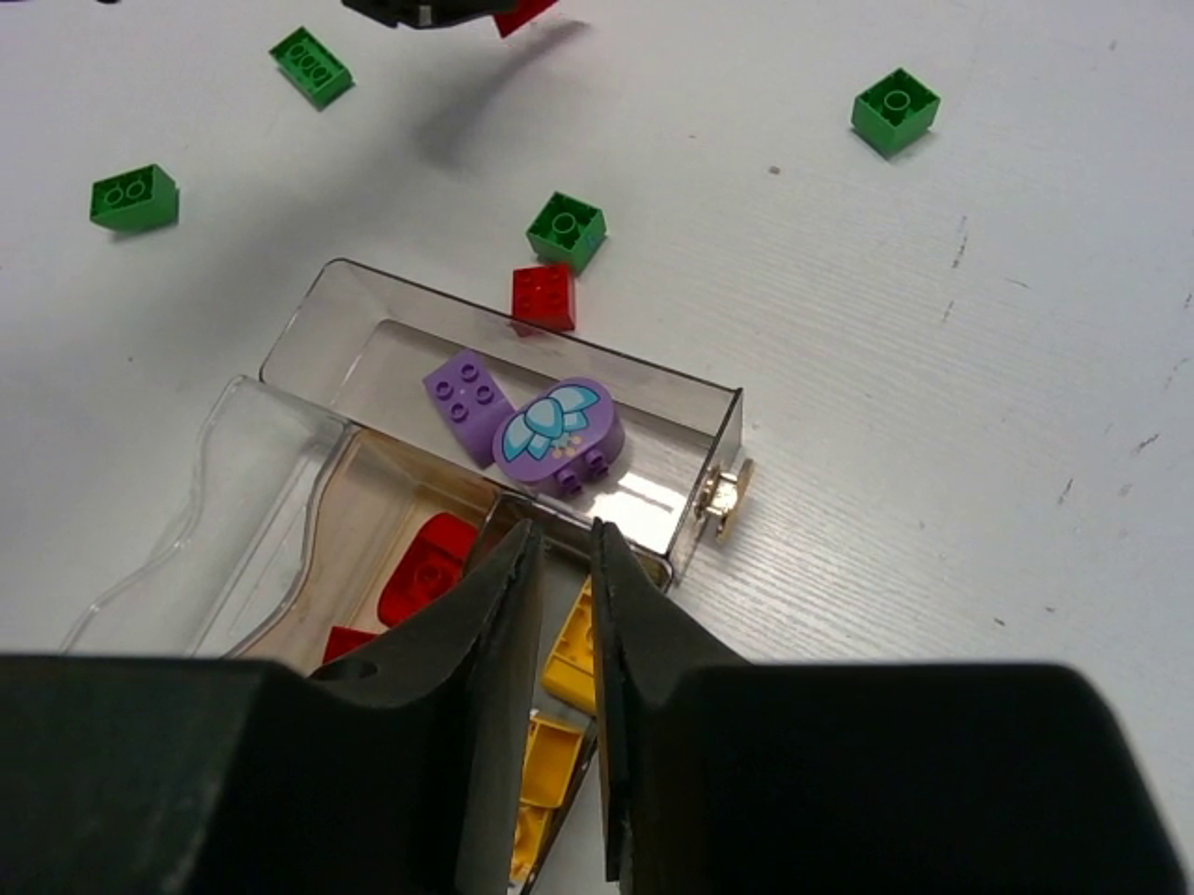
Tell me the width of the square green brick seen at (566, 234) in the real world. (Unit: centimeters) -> 3.9
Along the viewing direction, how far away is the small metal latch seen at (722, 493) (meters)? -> 0.325
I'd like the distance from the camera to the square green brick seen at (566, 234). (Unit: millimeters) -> 402
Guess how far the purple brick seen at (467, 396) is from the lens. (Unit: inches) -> 14.9
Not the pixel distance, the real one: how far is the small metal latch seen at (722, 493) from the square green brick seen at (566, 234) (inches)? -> 6.9
